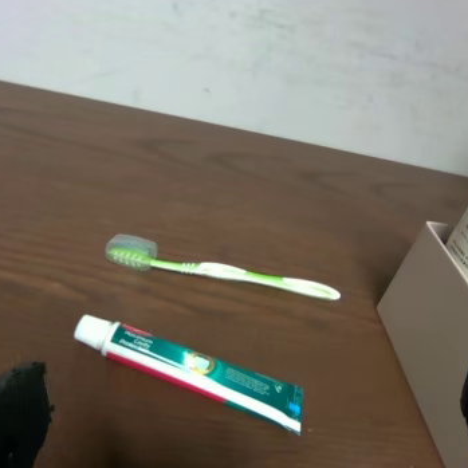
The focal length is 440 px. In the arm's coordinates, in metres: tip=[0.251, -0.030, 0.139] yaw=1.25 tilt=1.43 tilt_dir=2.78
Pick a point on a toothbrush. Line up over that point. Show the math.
Toothbrush: pixel (132, 251)
Spot straight below the gripper: below the image
Offset right in the image ≈ -0.053 m
Offset up in the image ≈ 0.204 m
Image right, in the arm's axes = (cos(yaw), sin(yaw)) = (cos(1.25), sin(1.25)) = (0.315, 0.949)
Image up, in the arm's axes = (-sin(yaw), cos(yaw)) = (-0.949, 0.315)
Move = offset right * image right + offset up * image up = -0.053 * (0.315, 0.949) + 0.204 * (-0.949, 0.315) = (-0.210, 0.014) m
Target = tip + move = (0.251, -0.030) + (-0.210, 0.014) = (0.041, -0.016) m
Length of the move = sqrt((-0.210)^2 + 0.014^2) = 0.210 m
Already lined up (within 0.02 m)? 0.210 >= 0.02, so no
